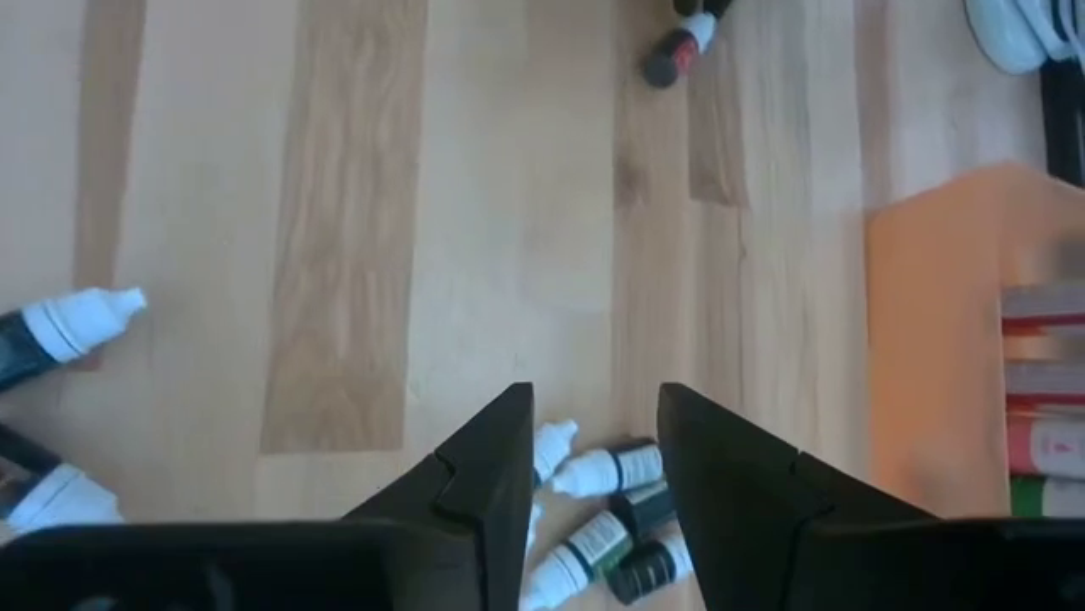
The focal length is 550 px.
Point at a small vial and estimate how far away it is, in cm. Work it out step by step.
Location: (604, 472)
Edges: (602, 450), (612, 491)
Apparent span = √((612 - 602)² + (491 - 450)²) = 42 px
Real span ≈ 1.6 cm
Depth = focal length × real span / apparent span = 550 × 1.6 / 42 = 21.0 cm
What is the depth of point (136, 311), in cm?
16.8
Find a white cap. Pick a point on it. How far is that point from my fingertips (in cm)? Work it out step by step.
Where the fingertips would meet: at (597, 402), depth ≈ 10.9 cm
White cap: at (73, 321), depth ≈ 14.8 cm
Forward = object depth - fingertip depth = 14.8 - 10.9 = 3.9 cm
Right of the fingertips ≈ -13.8 cm
Down from the fingertips ≈ -1.5 cm
Straight-line distance = √(forward² + right² + down²) = √(3.9² + (-13.8)² + (-1.5)²) = 14.4 cm
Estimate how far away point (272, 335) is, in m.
0.18
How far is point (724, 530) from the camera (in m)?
0.08
